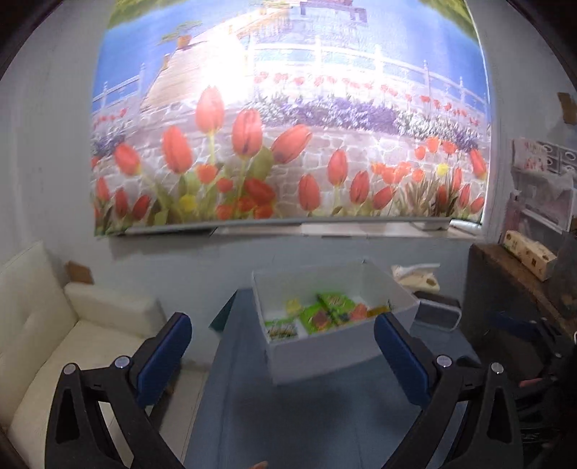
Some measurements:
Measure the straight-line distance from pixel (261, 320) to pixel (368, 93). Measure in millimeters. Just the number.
596
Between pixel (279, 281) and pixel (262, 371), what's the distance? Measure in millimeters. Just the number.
201
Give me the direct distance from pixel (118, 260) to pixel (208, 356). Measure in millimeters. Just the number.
579
